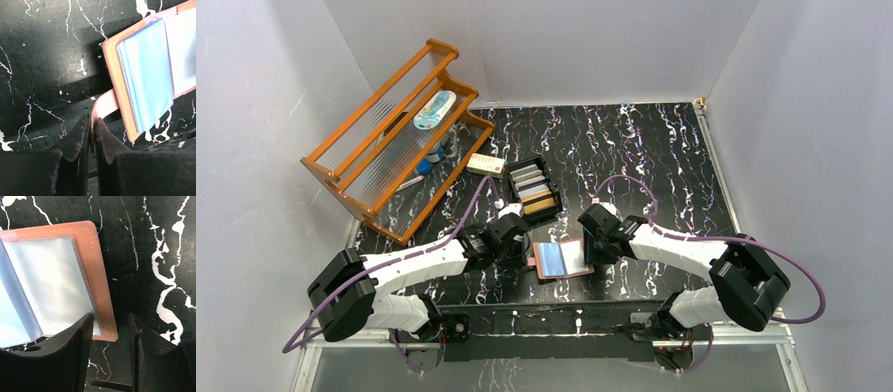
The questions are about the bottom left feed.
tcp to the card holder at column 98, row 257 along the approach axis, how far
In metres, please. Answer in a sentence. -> Projected onto the approach axis, the distance from the fingertips to the card holder at column 98, row 257 comes to 0.021 m.
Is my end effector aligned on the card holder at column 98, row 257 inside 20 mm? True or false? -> False
